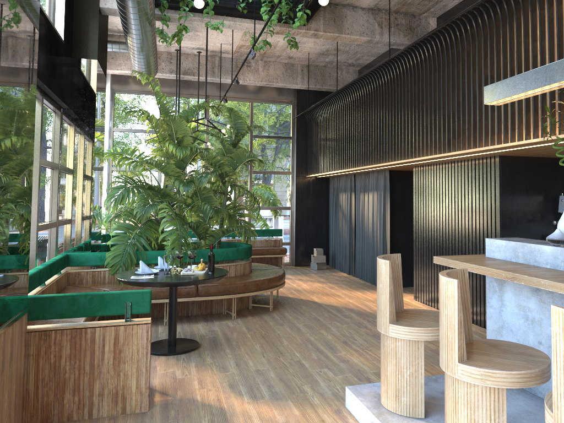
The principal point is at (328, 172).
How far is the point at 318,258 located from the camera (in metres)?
10.5

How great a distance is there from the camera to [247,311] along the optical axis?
6586 mm

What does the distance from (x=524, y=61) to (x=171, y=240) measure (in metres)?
4.38

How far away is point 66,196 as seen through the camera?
6046mm

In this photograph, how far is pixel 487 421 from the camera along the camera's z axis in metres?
2.33

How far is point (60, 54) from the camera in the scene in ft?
18.0

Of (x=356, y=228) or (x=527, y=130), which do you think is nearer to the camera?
(x=527, y=130)

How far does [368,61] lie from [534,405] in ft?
26.8

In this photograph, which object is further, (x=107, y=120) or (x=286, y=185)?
(x=286, y=185)

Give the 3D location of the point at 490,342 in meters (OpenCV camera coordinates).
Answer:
(0.91, 0.95, 2.73)

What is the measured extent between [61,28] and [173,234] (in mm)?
2691

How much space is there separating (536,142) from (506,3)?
1406 millimetres

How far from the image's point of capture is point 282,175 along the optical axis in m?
11.3

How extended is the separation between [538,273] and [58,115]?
5.64 meters

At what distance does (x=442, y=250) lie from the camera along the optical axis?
21.9 ft

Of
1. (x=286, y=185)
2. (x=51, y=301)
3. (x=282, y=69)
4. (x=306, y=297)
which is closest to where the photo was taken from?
(x=51, y=301)

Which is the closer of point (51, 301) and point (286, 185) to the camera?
point (51, 301)

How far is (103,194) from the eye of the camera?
32.2 ft

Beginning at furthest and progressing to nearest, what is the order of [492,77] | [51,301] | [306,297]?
[306,297] → [492,77] → [51,301]

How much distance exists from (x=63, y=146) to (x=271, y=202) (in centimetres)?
557

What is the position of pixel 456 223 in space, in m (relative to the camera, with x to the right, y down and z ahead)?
(1.67, 0.66, 6.36)

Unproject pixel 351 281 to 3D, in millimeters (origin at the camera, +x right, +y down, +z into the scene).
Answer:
(418, 2018, 9026)

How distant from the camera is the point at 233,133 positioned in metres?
7.40
